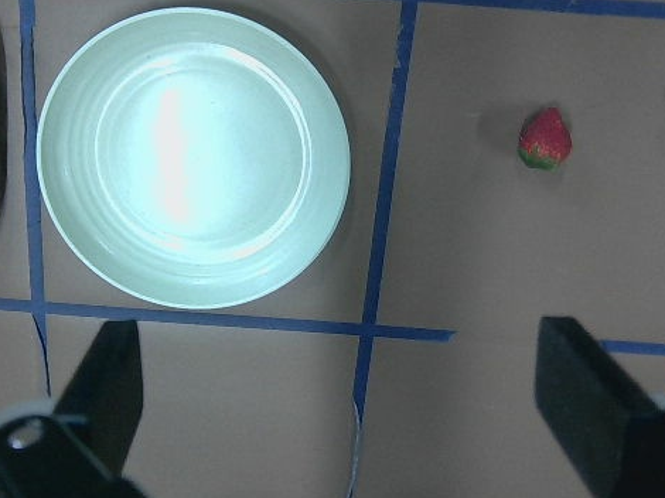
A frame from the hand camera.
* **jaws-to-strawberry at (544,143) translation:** Right by 139 mm / up by 5 mm / forward by 257 mm
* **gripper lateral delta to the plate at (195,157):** Left by 79 mm
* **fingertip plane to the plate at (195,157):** 275 mm
